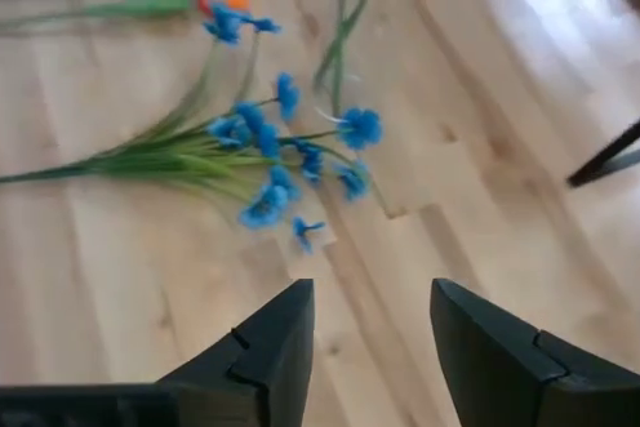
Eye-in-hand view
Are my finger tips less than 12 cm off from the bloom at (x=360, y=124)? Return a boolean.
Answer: False
